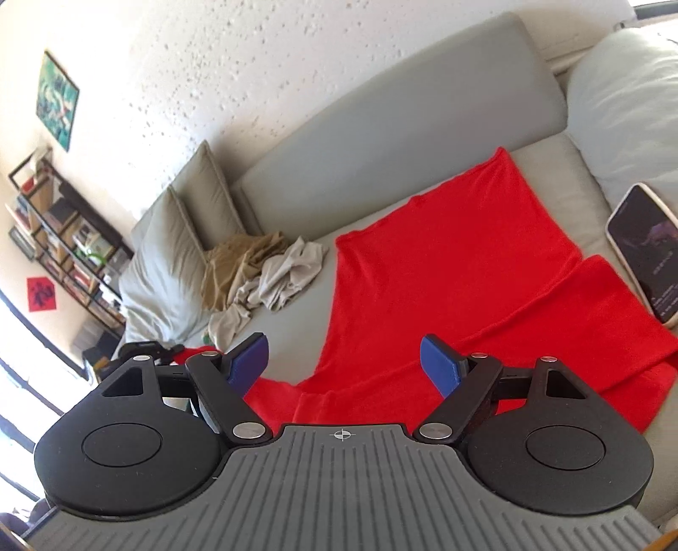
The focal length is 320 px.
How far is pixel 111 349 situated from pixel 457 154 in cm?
300.8

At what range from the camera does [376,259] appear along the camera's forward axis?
0.563m

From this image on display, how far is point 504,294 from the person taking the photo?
33.1 centimetres

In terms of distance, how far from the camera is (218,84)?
777mm

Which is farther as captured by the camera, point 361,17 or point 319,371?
point 361,17

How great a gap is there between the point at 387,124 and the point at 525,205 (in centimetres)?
35.9

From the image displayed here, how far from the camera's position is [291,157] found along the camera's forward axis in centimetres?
79.1

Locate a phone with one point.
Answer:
(644, 254)

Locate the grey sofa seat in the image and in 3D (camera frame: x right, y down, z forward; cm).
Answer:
(293, 321), at (-10.4, 10.1, 59.8)

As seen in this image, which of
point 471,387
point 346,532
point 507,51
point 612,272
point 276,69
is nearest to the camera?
point 346,532

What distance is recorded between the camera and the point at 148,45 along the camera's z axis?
683 mm

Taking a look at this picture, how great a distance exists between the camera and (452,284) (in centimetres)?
40.3

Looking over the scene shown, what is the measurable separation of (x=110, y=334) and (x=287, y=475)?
10.442ft

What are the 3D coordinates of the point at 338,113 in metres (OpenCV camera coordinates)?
(-0.020, -0.359, 0.672)

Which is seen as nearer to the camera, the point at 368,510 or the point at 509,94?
the point at 368,510

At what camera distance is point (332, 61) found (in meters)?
0.669

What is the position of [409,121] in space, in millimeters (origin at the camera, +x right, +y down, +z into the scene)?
(130, -308, 601)

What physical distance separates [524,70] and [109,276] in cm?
219.4

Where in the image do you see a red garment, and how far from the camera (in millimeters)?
(445, 263), 440 millimeters

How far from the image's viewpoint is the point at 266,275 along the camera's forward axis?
28.54 inches
